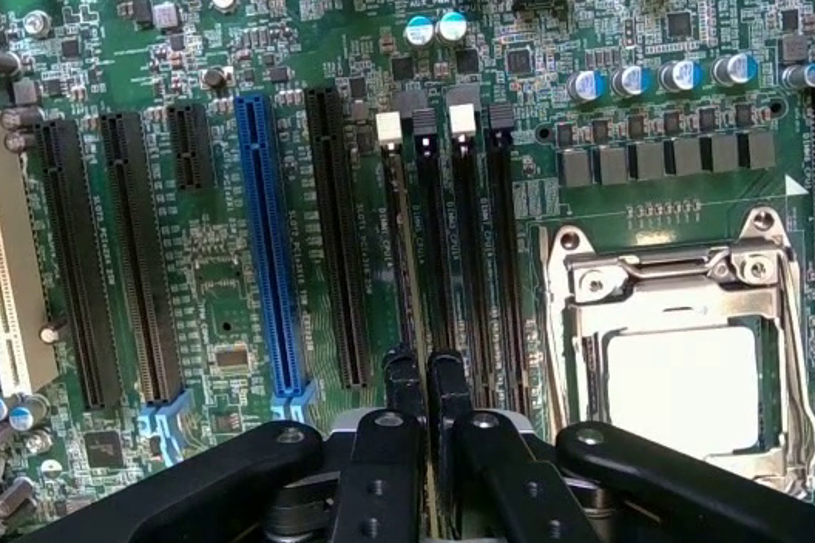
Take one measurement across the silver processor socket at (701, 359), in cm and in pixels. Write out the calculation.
Actual span ≈ 7.3 cm
Endpoints: (550, 375), (803, 349)
Apparent span = √((803 − 550)² + (375 − 349)²) = 254 px
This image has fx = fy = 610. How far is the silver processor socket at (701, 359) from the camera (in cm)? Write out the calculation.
Depth = focal length × actual span / apparent span = 610 × 7.3 / 254 = 17.5 cm
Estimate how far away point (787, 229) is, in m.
0.175
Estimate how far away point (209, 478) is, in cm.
8.7
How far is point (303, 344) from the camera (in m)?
0.188
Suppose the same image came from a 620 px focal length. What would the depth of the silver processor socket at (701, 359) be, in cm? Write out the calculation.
Depth = focal length × actual span / apparent span = 620 × 7.3 / 254 = 17.8 cm
